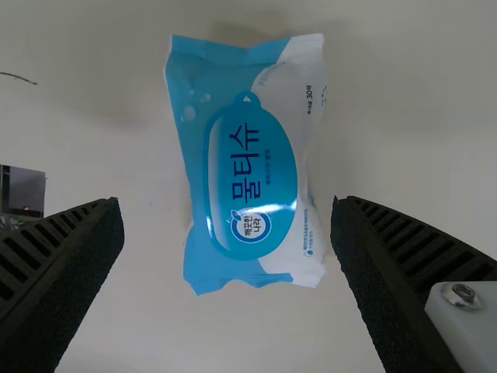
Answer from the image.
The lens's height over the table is 20.3 cm.
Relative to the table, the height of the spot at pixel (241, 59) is 2.6 cm.
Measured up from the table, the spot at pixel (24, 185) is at 0.0 cm.
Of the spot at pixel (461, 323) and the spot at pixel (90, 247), the spot at pixel (90, 247) is lower.
